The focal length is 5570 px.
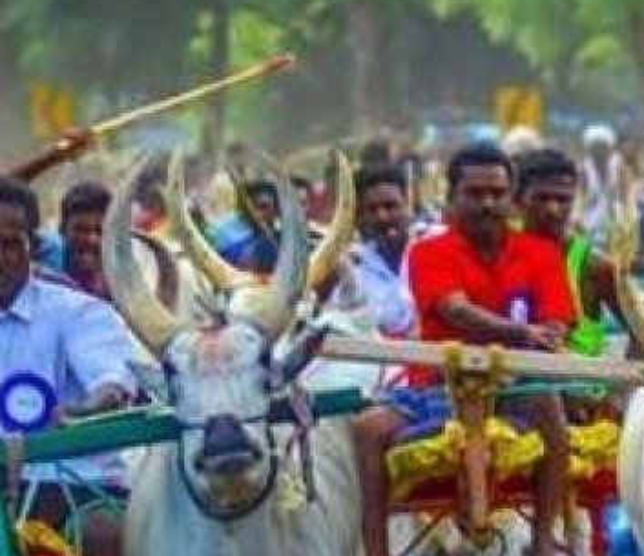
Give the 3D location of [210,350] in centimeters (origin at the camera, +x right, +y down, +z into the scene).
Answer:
(-27, 18, 1354)

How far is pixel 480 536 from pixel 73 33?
5303 centimetres

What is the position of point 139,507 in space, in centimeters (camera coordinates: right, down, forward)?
(-48, 60, 1453)

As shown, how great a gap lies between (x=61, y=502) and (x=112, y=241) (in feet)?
4.99

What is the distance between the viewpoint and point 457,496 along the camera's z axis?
56.6 ft

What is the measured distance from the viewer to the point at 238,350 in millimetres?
13546

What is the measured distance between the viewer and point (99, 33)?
231 feet

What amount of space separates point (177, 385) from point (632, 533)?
5.63 meters

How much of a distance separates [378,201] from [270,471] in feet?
25.1

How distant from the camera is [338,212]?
14414 mm

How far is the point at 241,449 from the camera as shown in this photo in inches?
529

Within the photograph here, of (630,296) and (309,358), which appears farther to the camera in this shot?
(630,296)

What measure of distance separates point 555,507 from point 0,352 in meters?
2.98

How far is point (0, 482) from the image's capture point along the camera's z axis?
546 inches

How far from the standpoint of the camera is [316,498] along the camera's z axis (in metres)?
14.6

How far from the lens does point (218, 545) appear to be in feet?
45.9

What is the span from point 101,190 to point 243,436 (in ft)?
21.0

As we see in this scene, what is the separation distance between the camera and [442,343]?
16.9 metres

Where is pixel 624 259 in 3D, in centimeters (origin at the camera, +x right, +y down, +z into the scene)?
(102, -6, 1878)

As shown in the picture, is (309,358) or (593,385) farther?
(593,385)
